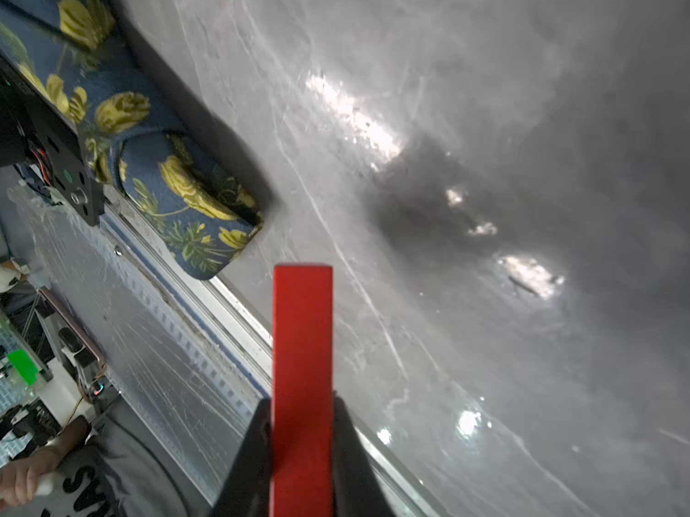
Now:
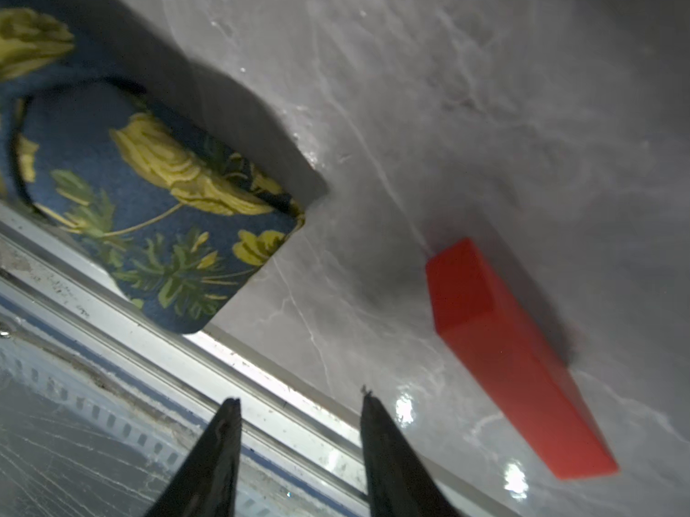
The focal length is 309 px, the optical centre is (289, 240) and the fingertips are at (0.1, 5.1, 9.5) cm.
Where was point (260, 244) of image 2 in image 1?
[232, 236]
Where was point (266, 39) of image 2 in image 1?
[250, 113]
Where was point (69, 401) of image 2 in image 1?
[150, 306]
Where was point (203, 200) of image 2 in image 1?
[199, 207]
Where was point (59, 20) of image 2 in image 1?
[145, 96]
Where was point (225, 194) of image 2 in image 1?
[209, 206]
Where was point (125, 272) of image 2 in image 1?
[165, 236]
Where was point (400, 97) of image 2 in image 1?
[321, 161]
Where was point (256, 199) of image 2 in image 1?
[228, 211]
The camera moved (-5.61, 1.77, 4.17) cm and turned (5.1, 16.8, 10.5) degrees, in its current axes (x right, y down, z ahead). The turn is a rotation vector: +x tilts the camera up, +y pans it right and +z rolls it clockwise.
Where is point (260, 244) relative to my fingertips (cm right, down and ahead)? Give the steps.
Match in image 1: (232, 236)
Lens distortion: small
Without the rotation = (232, 236) rotated by (-5.1, -16.8, -10.5) degrees = (133, 285)
Shift in x = 133 - 260 = -127 px
Pixels from centre = 133 - 289 = -156 px
Depth = (focal length × move right - pixels from centre × move ahead) / shift = (309 × (-5.61) - (-156) × 4.17) / (-127) = (-1733.49 - (-650.52)) / (-127) = -1082.97 / (-127) = 8.5 cm
Right of the camera = (x - centre x) × depth / focal length = (260 - 289) × 8.5 / 309 = -0.8 cm
Down from the camera = (y - centre y) × depth / focal length = (244 - 240) × 8.5 / 309 = 0.1 cm
Offset = (right, down, depth) - fingertips = (-0.8, 0.1, 8.5) - (0.1, 5.1, 9.5) = (-0.9, -5.0, -1.0) cm
Between the fingers? no
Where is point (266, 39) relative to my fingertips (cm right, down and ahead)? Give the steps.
Match in image 1: (250, 113)
Lens distortion: small
Without the rotation = (250, 113) rotated by (-5.1, -16.8, -10.5) degrees = (132, 152)
Shift in x = 132 - 266 = -134 px
Pixels from centre = 132 - 289 = -157 px
Depth = (focal length × move right - pixels from centre × move ahead) / shift = (309 × (-5.61) - (-157) × 4.17) / (-134) = (-1733.49 - (-654.69)) / (-134) = -1078.8 / (-134) = 8.1 cm
Right of the camera ≈ -0.6 cm
Down from the camera ≈ -4.9 cm
Offset = (right, down, depth) - fingertips = (-0.6, -4.9, 8.1) - (0.1, 5.1, 9.5) = (-0.7, -10.0, -1.4) cm
Between the fingers? no
